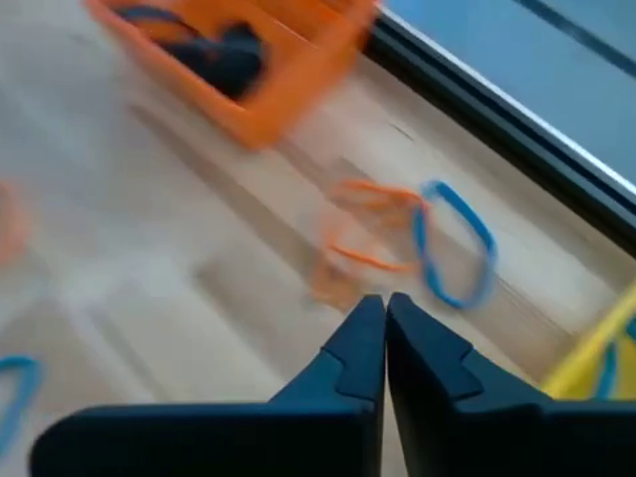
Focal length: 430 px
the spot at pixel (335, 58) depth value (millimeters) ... 246
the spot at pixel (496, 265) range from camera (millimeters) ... 234
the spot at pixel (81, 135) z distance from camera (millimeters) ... 267
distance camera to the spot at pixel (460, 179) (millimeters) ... 255
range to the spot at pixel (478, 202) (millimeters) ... 249
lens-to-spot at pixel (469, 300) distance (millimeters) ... 225
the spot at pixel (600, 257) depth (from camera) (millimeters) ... 235
